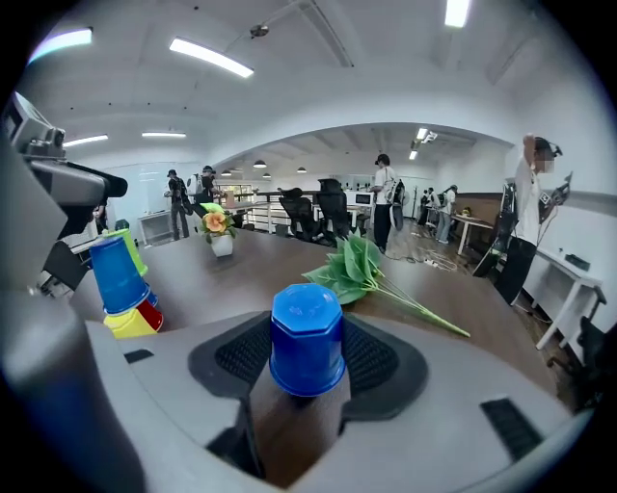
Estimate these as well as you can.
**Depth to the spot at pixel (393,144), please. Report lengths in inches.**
Maybe 150.9 in.

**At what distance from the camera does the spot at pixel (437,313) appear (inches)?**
Maybe 7.8 in.

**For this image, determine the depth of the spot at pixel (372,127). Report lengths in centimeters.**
The camera is 193.8 cm from the spot at pixel (372,127).

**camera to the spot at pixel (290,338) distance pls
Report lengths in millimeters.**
Close to 79 mm.

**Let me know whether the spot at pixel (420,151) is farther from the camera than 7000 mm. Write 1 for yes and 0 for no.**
0

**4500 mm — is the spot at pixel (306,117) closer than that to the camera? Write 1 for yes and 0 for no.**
1

